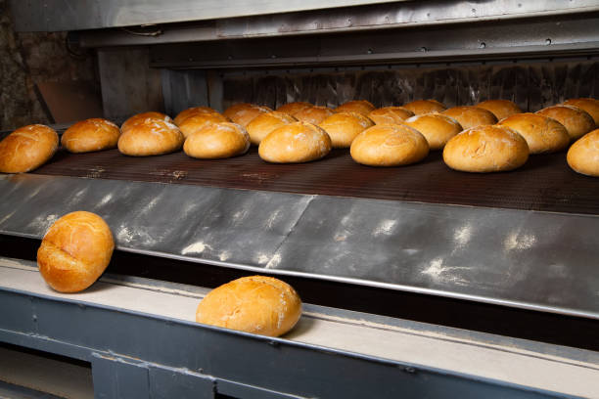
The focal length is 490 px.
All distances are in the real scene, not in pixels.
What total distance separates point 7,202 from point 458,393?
2.05 m

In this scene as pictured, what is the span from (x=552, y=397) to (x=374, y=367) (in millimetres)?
327

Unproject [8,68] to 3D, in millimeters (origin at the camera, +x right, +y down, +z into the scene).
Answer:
(-2380, -1068, 3975)

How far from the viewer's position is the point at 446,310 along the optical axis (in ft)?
5.48

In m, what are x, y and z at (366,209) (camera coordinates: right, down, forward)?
(0.22, 0.03, 1.60)

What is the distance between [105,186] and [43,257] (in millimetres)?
525

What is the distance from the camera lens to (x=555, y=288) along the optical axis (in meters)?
1.21

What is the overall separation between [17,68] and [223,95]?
1.79 metres

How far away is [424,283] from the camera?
131 centimetres

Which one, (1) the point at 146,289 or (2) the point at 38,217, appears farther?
(2) the point at 38,217

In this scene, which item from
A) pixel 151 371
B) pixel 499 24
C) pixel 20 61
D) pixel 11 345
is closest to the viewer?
pixel 151 371

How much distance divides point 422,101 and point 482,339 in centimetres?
195

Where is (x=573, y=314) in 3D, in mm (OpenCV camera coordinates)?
(641, 269, 1140)

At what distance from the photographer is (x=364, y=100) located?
323 cm

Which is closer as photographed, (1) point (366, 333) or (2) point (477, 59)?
(1) point (366, 333)

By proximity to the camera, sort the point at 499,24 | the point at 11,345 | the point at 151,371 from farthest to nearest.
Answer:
the point at 499,24 → the point at 11,345 → the point at 151,371

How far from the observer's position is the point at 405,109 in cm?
275

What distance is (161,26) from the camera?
2.70 meters

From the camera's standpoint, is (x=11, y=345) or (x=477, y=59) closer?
(x=11, y=345)

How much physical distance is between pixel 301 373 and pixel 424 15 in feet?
5.25

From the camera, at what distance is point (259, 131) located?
101 inches

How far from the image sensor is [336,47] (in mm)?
2857

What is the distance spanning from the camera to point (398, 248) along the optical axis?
144 centimetres
